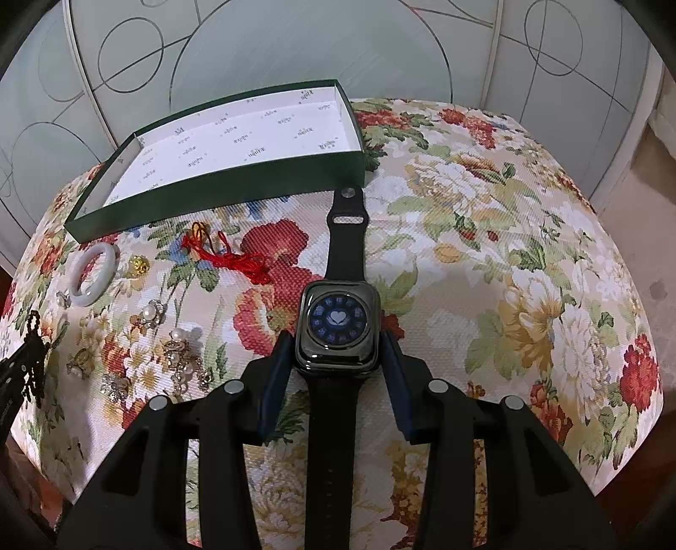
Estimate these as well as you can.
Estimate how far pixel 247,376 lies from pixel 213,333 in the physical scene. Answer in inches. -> approx 3 in
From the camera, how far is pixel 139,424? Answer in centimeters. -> Estimated at 5 cm.
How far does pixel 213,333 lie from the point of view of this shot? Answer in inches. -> About 5 in.
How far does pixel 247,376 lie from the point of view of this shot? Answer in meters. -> The depth is 0.08 m.
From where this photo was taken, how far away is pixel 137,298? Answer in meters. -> Around 0.15 m.
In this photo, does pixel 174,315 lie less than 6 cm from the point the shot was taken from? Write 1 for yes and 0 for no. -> 0
